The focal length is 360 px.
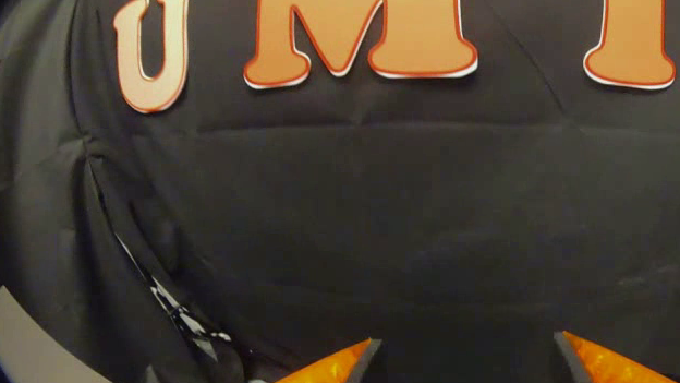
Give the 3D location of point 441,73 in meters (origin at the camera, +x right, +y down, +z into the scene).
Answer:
(0.136, -0.198, 0.478)

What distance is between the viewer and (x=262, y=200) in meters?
0.709

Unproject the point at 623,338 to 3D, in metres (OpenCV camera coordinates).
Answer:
(0.584, 0.380, 0.529)

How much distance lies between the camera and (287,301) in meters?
0.832

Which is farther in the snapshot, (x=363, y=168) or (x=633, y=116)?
(x=363, y=168)

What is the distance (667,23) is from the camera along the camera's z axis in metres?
0.305

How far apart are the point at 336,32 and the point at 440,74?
18.6cm

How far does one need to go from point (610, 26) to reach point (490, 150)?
29.1 centimetres

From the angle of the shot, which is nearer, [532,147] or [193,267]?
[532,147]

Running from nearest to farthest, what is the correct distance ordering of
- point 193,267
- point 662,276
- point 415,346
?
point 662,276 < point 415,346 < point 193,267

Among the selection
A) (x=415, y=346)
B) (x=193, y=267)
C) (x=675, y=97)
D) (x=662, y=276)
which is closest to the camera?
(x=675, y=97)

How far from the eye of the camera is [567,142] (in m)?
0.443

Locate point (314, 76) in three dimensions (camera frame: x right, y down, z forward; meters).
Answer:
(-0.053, -0.210, 0.559)

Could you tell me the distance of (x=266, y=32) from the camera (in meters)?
0.560

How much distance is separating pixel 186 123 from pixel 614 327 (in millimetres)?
1033

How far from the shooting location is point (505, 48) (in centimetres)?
43.0

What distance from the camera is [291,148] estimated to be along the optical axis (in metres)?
0.629

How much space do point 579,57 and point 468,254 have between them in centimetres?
41.4

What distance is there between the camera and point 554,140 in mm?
450

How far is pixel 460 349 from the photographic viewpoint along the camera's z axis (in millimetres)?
681

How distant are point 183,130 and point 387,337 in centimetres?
68.8

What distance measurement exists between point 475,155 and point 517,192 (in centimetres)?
9.5

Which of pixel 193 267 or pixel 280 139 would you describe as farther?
pixel 193 267
